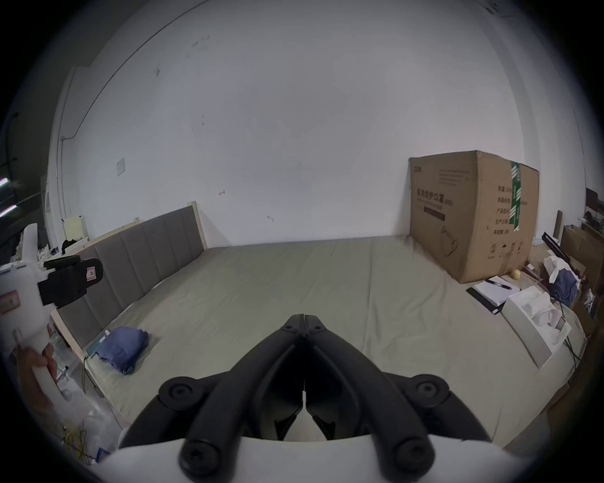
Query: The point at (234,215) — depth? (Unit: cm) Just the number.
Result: 119.6
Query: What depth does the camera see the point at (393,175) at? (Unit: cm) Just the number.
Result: 95.9
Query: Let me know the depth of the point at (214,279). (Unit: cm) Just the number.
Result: 79.8
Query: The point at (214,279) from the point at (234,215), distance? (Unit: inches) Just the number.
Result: 21.4
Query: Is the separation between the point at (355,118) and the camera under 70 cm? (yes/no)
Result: No
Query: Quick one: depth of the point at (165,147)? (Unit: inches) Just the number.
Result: 41.7
